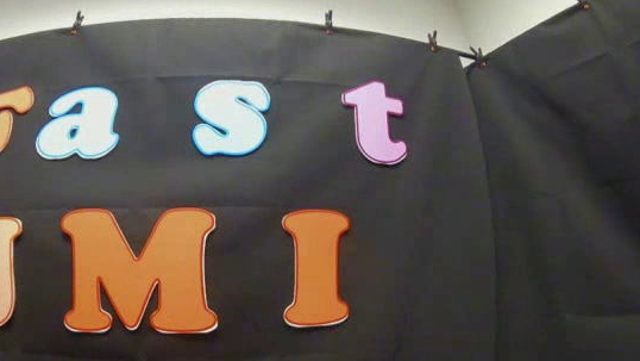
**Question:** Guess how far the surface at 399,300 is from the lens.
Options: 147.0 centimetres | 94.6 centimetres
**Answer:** 94.6 centimetres

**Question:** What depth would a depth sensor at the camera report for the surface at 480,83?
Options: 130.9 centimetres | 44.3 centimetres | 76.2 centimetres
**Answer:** 130.9 centimetres

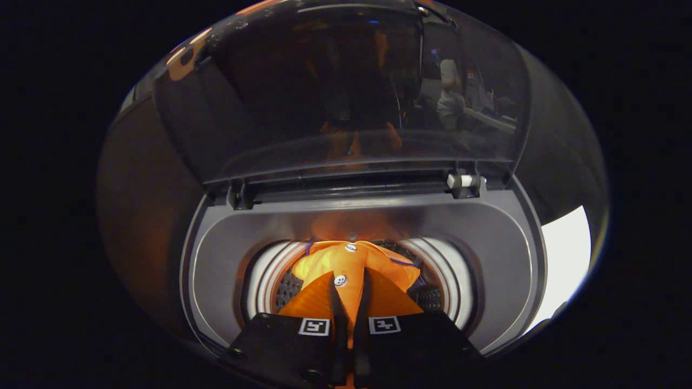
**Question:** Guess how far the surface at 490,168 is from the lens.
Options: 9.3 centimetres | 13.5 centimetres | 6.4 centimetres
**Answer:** 13.5 centimetres

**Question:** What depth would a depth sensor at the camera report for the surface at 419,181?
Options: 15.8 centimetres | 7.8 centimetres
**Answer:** 15.8 centimetres

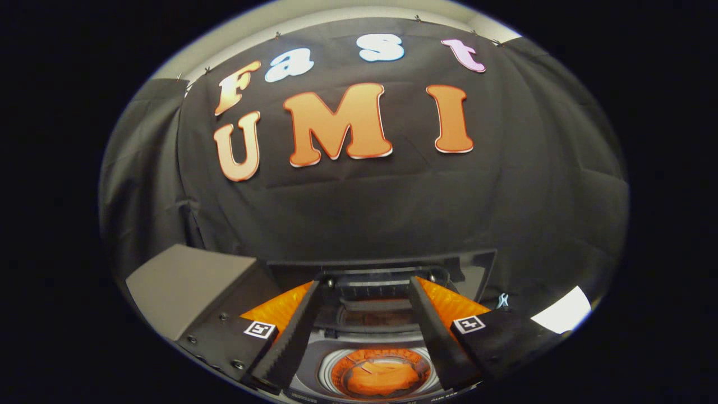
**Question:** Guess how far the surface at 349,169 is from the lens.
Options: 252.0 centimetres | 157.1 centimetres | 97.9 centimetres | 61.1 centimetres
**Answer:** 61.1 centimetres

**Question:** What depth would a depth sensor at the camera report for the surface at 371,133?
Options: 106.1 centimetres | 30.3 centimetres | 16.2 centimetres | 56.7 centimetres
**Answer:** 56.7 centimetres

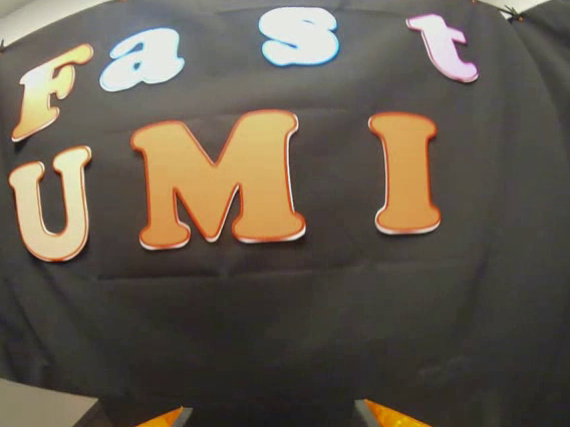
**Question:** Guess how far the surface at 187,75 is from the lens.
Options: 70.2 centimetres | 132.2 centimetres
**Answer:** 70.2 centimetres

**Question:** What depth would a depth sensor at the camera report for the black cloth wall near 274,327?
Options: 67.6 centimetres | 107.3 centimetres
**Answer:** 67.6 centimetres

